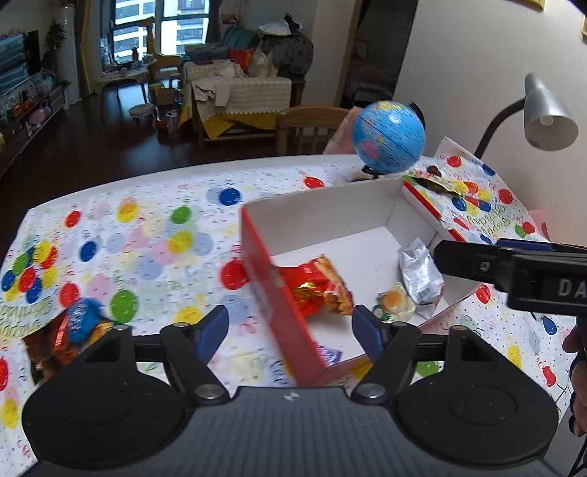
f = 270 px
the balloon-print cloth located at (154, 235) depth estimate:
417 millimetres.
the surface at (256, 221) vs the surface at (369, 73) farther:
The surface at (369, 73).
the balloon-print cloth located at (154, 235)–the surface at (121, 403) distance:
417 millimetres.
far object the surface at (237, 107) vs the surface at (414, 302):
The surface at (237, 107).
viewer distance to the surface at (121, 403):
48 millimetres.
